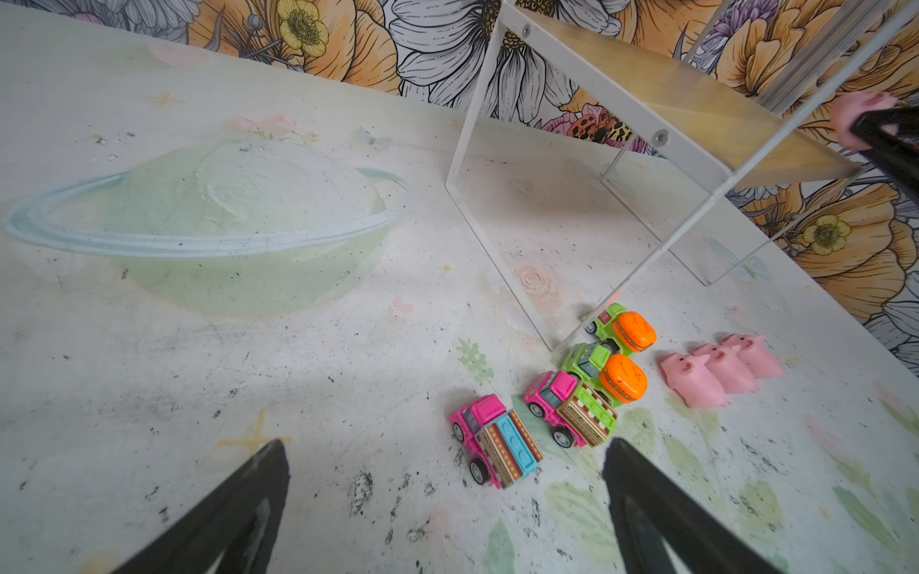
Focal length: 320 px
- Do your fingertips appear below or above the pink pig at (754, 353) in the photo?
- below
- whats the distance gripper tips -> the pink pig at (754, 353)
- around 369 mm
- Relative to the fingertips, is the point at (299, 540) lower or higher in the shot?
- lower
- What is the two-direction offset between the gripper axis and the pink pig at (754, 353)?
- right by 299 mm, down by 114 mm
